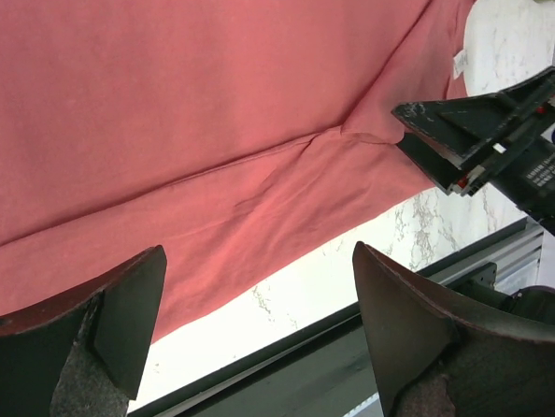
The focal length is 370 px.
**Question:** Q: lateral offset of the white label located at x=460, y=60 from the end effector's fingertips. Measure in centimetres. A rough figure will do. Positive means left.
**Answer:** -25

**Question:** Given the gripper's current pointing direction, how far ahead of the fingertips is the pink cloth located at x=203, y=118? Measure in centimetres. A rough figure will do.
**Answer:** 15

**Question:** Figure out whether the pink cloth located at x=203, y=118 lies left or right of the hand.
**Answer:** left

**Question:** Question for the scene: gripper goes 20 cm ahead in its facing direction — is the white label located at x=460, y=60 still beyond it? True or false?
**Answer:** True

